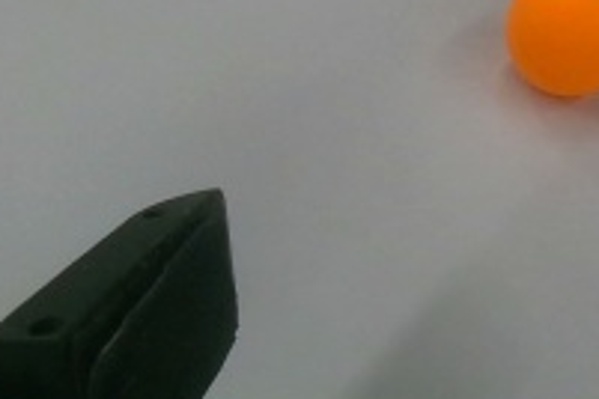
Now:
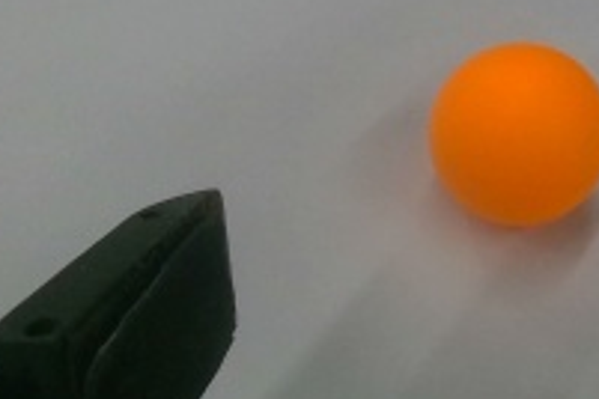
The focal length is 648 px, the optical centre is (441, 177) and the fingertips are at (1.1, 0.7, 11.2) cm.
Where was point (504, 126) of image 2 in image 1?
[563, 17]
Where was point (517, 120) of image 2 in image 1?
[572, 12]
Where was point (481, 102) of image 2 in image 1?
[546, 1]
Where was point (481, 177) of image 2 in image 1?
[543, 60]
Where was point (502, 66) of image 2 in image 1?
out of view
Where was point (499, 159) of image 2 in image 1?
[558, 41]
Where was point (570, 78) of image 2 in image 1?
out of view
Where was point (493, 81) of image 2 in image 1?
out of view
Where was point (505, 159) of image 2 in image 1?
[562, 41]
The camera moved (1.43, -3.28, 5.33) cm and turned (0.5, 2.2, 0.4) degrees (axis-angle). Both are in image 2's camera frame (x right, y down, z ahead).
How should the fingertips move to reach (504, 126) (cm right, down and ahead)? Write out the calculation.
Match in image 1: (563, 17)
Lens distortion: small
With the camera's turn undone = (563, 17) rotated by (-0.5, -2.2, -0.4) degrees = (536, 23)
Shift in y = 23 − 126 = -103 px
Pixels from centre = 23 − 177 = -154 px
Depth = (focal length × move down − pixels from centre × move ahead) ÷ shift = (648 × (-3.28) − (-154) × 5.33) ÷ (-103) = (-2125.44 − (-820.82)) ÷ (-103) = -1304.62 ÷ (-103) = 12.7 cm
Right of the camera = (x − centre x) × depth ÷ focal length = (504 − 441) × 12.7 ÷ 648 = 1.2 cm
Down from the camera = (y − centre y) × depth ÷ focal length = (126 − 177) × 12.7 ÷ 648 = -1.0 cm
Offset = (right, down, depth) − fingertips = (1.2, -1.0, 12.7) − (1.1, 0.7, 11.2) = (0.1, -1.7, 1.5) cm
Between the fingers? no
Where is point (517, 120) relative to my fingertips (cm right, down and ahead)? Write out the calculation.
Match in image 1: (572, 12)
Lens distortion: small
With the camera's turn undone = (572, 12) rotated by (-0.5, -2.2, -0.4) degrees = (545, 18)
Shift in y = 18 − 120 = -102 px
Pixels from centre = 18 − 177 = -159 px
Depth = (focal length × move down − pixels from centre × move ahead) ÷ shift = (648 × (-3.28) − (-159) × 5.33) ÷ (-102) = (-2125.44 − (-847.47)) ÷ (-102) = -1277.97 ÷ (-102) = 12.5 cm
Right of the camera = (x − centre x) × depth ÷ focal length = (517 − 441) × 12.5 ÷ 648 = 1.5 cm
Down from the camera = (y − centre y) × depth ÷ focal length = (120 − 177) × 12.5 ÷ 648 = -1.1 cm
Offset = (right, down, depth) − fingertips = (1.5, -1.1, 12.5) − (1.1, 0.7, 11.2) = (0.4, -1.8, 1.3) cm
Between the fingers? no
